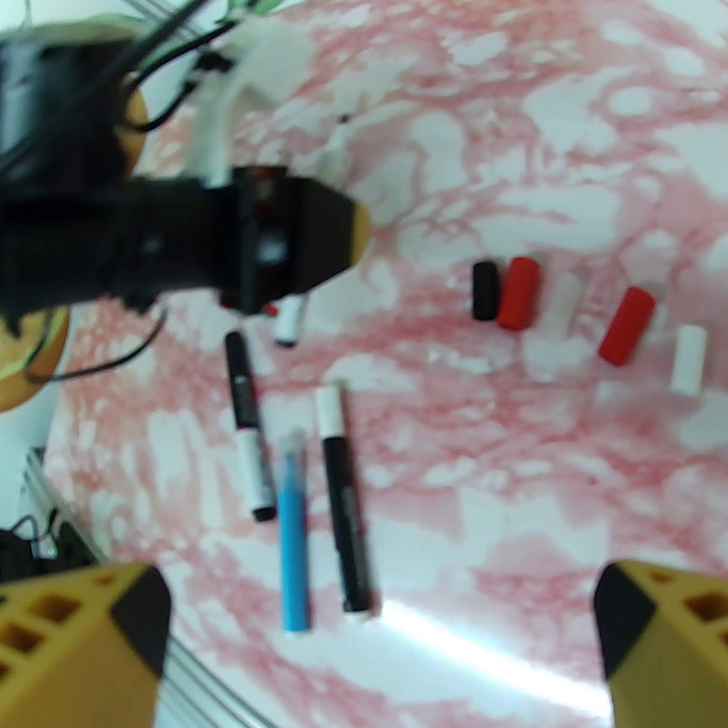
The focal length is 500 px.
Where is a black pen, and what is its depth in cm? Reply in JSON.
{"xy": [343, 507], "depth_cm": 27.5}
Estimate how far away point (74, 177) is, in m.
0.143
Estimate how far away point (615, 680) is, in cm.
7.6
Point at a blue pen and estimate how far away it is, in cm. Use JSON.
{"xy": [290, 507], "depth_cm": 29.6}
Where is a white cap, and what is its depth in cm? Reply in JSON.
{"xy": [331, 419], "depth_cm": 29.5}
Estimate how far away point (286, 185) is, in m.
0.208
